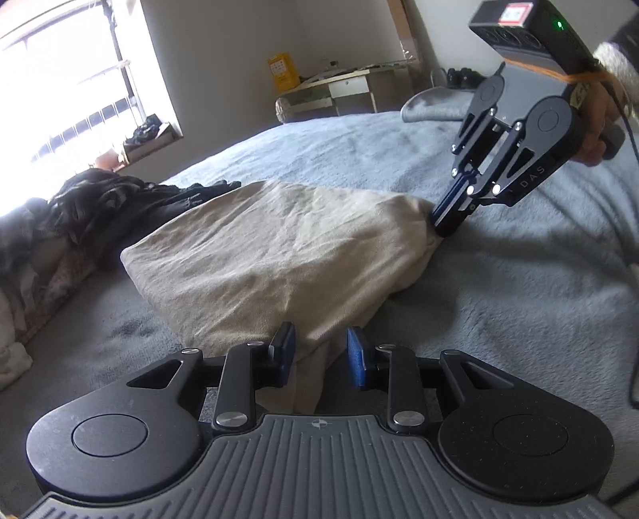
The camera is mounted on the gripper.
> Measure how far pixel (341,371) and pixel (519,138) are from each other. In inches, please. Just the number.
7.6
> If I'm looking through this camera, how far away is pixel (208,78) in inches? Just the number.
62.7
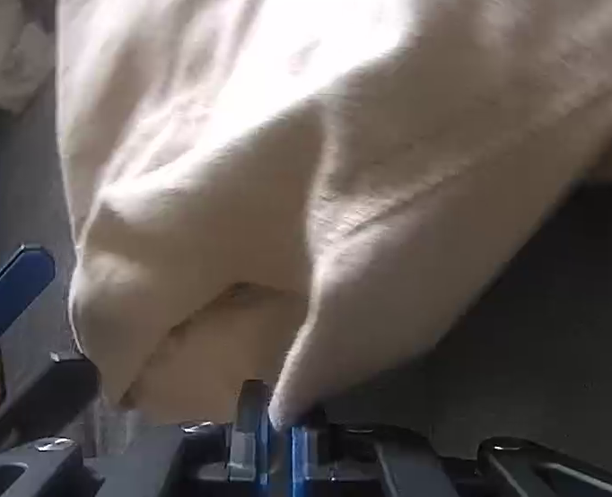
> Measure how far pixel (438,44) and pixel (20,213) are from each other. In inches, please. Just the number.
23.4
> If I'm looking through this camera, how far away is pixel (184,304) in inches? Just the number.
6.1
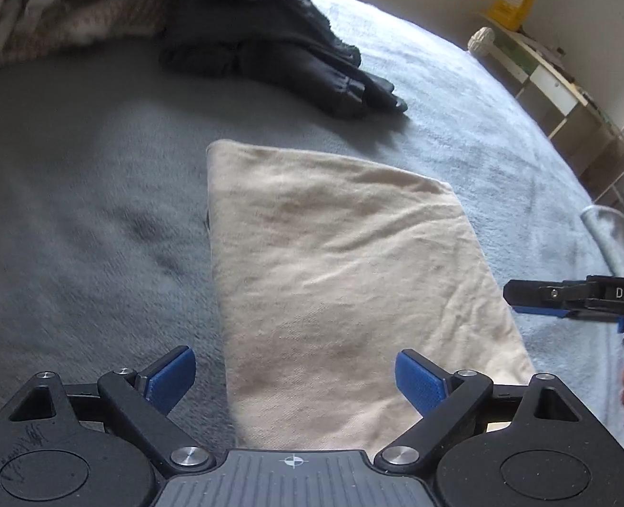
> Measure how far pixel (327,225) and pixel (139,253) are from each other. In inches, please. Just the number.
4.3
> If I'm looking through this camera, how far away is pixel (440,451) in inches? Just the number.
2.5
